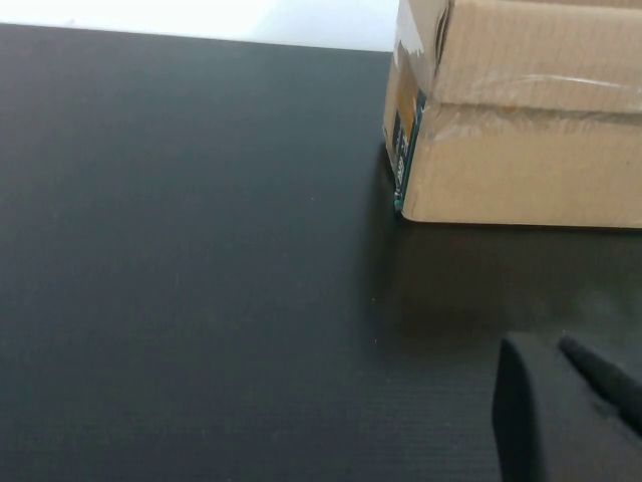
Prompt: The point at column 58, row 183 is how far from the camera in cm? Use a full sentence.
Response: The camera's distance to the point at column 58, row 183 comes out to 36.4 centimeters.

Prompt: Note to self: check how much farther the point at column 266, row 50 is from the camera than the point at column 336, row 255. In cm, please. Use a full sentence.
Response: Along the optical axis, the point at column 266, row 50 is offset behind the point at column 336, row 255 by 20.2 centimeters.

Prompt: Camera-to-point at column 417, row 423 range in cm? Use a full sentence.
Response: In camera coordinates, the point at column 417, row 423 has a depth of 26.0 centimeters.

Prompt: What's the as-the-crow-flies distance from the point at column 520, row 303 to the point at column 266, row 50 in cm? Use a full sentence.
Response: The distance of the point at column 520, row 303 from the point at column 266, row 50 is about 33.7 centimeters.

Prompt: What is the depth value of the point at column 520, row 303 in cm? Use a full sentence.
Response: The point at column 520, row 303 sits 32.1 centimeters from the camera.

Prompt: At what distance from the camera does the point at column 186, row 324 appear in cm? Use a full sentence.
Response: The point at column 186, row 324 is at a depth of 29.0 centimeters.

